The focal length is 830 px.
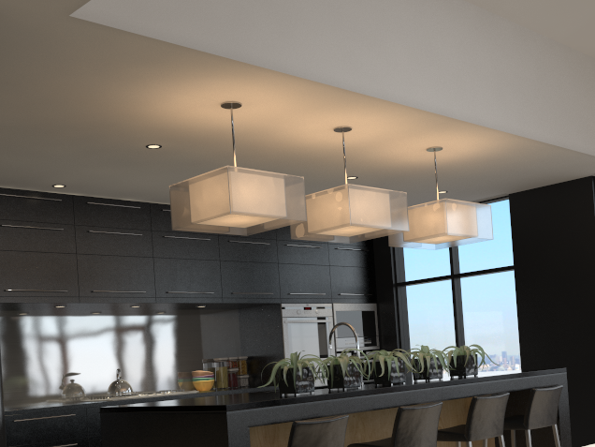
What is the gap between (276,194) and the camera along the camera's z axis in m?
4.65

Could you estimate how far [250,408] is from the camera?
153 inches

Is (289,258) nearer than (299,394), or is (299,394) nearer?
(299,394)

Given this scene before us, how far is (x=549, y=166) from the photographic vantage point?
22.7 feet

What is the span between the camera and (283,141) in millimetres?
5747

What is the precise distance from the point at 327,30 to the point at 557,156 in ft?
8.84

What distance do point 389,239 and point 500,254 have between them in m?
2.52

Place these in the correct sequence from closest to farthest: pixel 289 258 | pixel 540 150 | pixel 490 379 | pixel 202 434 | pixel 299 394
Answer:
pixel 202 434
pixel 299 394
pixel 490 379
pixel 540 150
pixel 289 258

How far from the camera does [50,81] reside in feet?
14.5

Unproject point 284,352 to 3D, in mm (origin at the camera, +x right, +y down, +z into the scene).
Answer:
(-130, 1279, 8173)

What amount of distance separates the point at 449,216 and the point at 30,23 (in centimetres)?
302

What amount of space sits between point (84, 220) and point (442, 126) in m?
3.11

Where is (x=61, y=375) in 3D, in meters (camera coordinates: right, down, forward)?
(-2.08, 1.33, 7.32)

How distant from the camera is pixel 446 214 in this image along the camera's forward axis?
5.67 meters

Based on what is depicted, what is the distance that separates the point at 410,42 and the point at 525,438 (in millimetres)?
2942

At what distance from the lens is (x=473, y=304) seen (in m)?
8.35

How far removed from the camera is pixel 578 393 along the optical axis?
286 inches

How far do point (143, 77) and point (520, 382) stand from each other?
3.10 metres

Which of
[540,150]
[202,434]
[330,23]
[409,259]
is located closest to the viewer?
[202,434]

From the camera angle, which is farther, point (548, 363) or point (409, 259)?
point (409, 259)

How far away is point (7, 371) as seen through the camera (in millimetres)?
7019

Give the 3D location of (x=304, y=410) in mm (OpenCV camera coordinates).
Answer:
(32, 944, 4120)

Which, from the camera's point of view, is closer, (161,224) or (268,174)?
(268,174)
